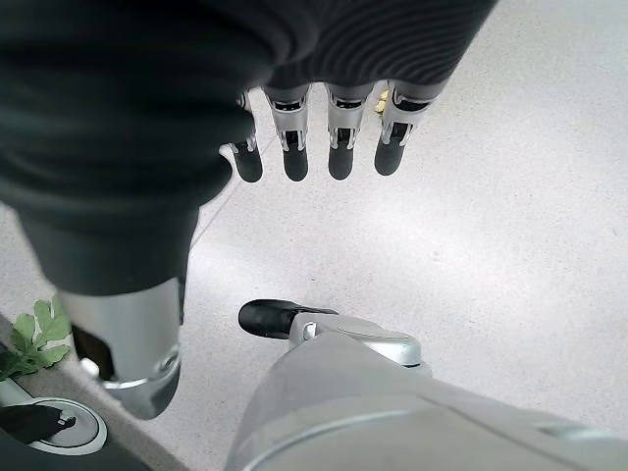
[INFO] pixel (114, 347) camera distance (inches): 2.8
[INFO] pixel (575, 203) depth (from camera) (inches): 22.4
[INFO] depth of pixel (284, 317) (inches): 20.3
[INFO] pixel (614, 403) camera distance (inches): 19.5
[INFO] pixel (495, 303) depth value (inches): 21.3
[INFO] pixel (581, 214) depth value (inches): 22.2
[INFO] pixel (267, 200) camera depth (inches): 23.7
